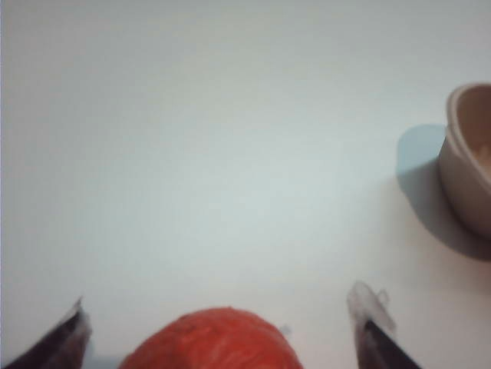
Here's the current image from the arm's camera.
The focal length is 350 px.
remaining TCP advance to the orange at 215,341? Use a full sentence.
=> The remaining forward travel before the fingers are even with the orange at 215,341 is 0.3 inches.
